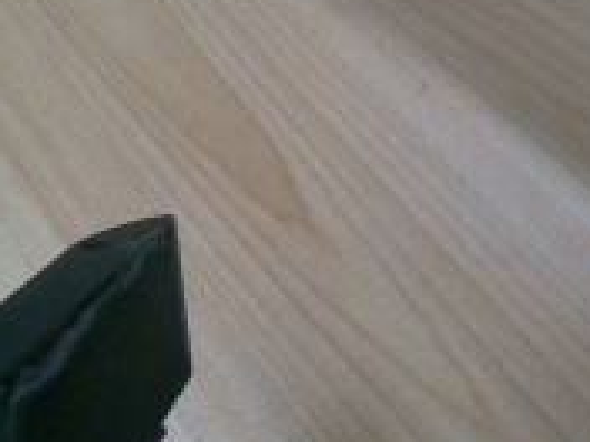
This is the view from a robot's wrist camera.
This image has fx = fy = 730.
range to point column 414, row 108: 15 cm
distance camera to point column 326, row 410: 13 cm
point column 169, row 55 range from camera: 18 cm
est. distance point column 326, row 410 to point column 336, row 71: 7 cm
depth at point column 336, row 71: 16 cm
